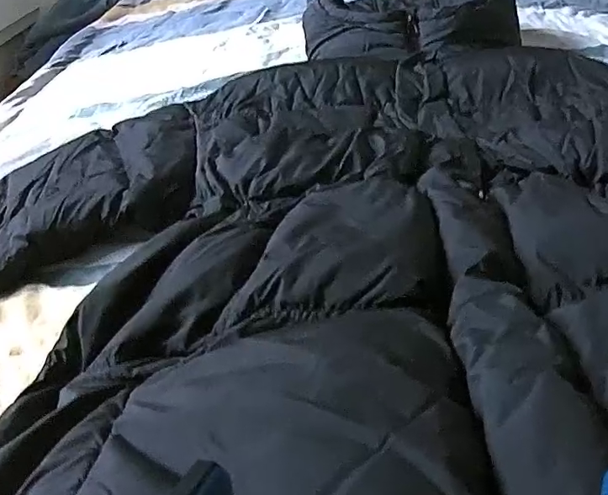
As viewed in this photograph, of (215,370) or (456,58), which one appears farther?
(456,58)

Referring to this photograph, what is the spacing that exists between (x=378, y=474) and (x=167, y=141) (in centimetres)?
43.6

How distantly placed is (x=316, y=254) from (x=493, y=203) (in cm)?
14.6

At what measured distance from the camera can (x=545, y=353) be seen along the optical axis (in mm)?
194

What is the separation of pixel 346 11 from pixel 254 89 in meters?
0.22

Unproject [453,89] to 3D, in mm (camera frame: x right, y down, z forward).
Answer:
(161, -182, 549)

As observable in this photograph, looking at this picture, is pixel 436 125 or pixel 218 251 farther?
pixel 436 125

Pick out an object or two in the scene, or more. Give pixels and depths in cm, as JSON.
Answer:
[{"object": "black puffer coat", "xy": [424, 294], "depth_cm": 27.2}]

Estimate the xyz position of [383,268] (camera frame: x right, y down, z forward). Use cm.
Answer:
(4.3, 1.2, 28.2)

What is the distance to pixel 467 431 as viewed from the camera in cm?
17.2

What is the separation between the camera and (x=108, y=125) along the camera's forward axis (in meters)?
0.71

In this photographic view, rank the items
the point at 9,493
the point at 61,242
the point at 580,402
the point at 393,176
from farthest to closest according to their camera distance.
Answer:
the point at 61,242
the point at 393,176
the point at 9,493
the point at 580,402

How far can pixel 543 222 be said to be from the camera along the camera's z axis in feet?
0.99

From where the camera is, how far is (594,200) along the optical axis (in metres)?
0.31

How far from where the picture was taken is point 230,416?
0.19m

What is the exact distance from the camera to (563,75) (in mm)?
530

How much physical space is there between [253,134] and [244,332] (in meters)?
0.26

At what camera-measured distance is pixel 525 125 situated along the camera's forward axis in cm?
43.7
